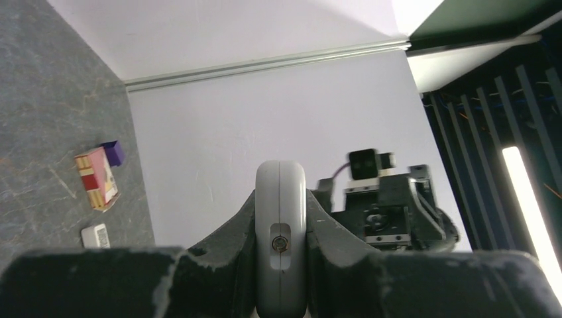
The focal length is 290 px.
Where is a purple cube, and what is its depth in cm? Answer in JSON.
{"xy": [114, 152], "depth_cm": 53.4}
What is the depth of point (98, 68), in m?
0.63
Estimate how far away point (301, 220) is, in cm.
9.3
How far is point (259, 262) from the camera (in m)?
0.09
